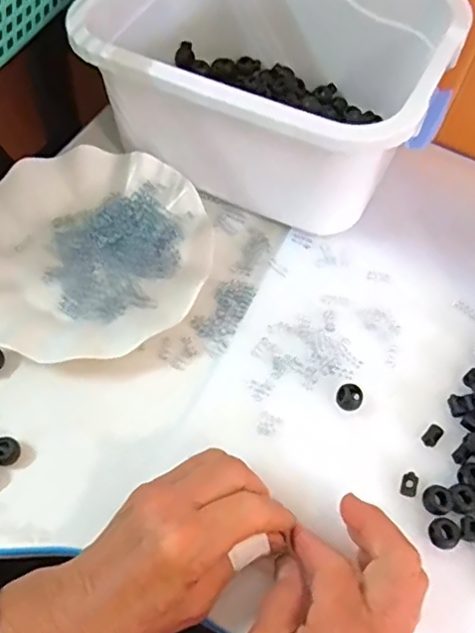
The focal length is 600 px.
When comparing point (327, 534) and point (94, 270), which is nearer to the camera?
point (327, 534)

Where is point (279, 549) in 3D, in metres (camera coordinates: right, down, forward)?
(0.024, 0.131, 0.335)

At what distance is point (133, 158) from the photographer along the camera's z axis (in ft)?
1.577

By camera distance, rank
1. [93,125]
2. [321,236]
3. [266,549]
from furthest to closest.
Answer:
[93,125]
[321,236]
[266,549]

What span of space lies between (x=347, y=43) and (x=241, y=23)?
0.317 ft

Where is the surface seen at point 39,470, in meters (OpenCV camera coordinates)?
(-0.125, 0.098, 0.373)

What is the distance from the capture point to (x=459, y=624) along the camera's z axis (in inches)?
13.41

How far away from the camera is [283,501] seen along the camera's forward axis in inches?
14.25

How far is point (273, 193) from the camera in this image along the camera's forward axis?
46.8 cm

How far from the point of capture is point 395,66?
0.483 m

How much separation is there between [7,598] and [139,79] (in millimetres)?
326

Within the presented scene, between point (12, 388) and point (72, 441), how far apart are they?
57 millimetres

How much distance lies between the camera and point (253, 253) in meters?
0.475

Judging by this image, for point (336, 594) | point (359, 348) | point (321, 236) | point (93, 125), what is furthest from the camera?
point (93, 125)

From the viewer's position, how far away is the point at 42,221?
468 millimetres

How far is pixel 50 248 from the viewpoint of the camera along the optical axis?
0.450 meters

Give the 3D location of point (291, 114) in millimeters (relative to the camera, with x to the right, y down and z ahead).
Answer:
(33, -125, 377)

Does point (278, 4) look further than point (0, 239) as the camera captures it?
Yes

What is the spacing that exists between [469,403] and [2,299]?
0.329m

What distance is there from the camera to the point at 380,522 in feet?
1.067

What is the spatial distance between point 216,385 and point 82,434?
93 millimetres

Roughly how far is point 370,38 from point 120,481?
1.287 ft

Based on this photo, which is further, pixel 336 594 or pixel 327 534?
pixel 327 534
